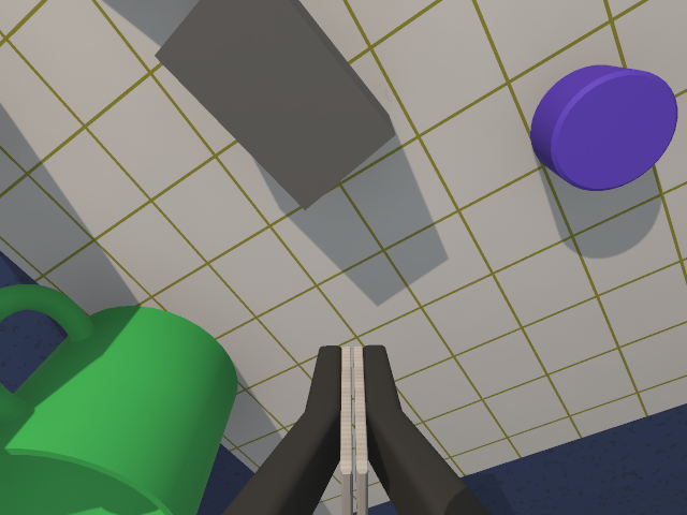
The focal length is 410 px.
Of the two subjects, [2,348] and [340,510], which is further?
[340,510]

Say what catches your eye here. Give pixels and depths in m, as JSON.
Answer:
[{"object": "mug", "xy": [113, 413], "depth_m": 0.147}, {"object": "block", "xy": [278, 90], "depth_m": 0.117}, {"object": "cylinder", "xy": [603, 126], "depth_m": 0.129}]

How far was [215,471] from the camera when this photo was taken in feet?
0.84

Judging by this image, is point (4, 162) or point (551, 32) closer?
point (551, 32)

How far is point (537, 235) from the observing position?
17.1 cm

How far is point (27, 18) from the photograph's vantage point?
0.14 metres

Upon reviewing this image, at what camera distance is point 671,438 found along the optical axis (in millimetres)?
228

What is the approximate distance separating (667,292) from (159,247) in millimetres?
224

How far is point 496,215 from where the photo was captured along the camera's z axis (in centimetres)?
16.8

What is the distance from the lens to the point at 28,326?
20.5 centimetres

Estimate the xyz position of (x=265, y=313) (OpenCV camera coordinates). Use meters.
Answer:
(-0.037, 0.027, 0.196)

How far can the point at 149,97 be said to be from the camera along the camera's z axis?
0.15 m

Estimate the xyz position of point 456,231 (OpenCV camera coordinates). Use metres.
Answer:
(0.047, -0.011, 0.172)

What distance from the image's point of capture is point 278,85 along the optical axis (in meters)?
0.12

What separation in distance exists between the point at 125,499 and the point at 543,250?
22.7 cm

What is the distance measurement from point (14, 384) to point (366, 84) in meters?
0.24

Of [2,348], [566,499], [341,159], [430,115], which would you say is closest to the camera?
[341,159]

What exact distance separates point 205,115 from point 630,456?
11.18 inches
